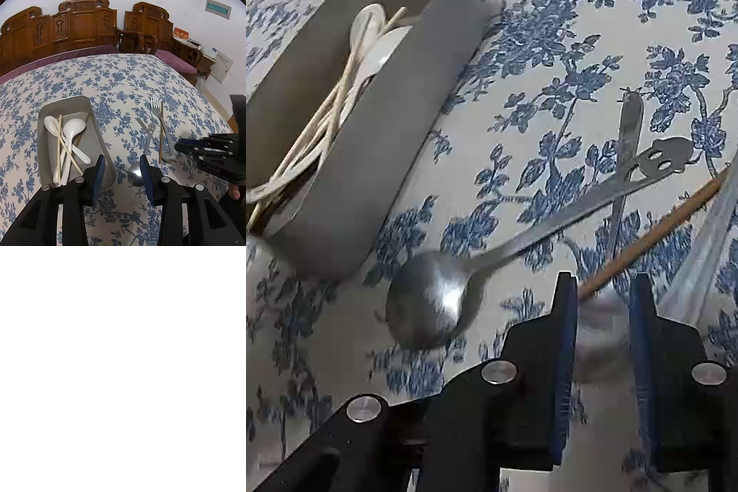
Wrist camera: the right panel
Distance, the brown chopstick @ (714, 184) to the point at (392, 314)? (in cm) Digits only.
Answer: 16.0
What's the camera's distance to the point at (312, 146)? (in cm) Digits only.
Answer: 27.8
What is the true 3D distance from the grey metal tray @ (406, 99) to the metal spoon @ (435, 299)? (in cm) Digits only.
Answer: 10.5
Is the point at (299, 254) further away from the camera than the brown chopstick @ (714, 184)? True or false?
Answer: true
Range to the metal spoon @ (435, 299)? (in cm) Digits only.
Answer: 20.2
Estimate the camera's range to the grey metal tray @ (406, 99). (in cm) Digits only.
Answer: 22.4
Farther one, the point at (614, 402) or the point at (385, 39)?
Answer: point at (385, 39)
